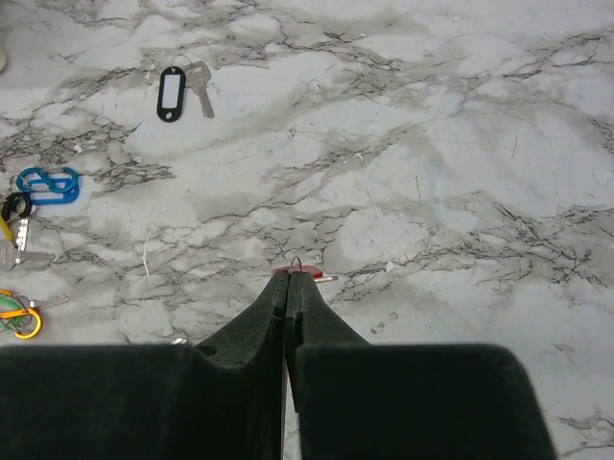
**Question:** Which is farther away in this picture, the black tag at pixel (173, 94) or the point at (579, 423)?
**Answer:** black tag at pixel (173, 94)

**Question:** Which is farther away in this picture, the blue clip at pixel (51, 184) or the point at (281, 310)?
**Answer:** blue clip at pixel (51, 184)

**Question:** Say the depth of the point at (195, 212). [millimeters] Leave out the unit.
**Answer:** 305

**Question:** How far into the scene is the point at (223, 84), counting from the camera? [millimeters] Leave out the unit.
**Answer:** 320

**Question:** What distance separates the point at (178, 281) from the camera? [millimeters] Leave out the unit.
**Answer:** 298

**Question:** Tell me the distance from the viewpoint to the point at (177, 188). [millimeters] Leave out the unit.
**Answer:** 309

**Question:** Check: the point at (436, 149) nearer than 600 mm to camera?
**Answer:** Yes.

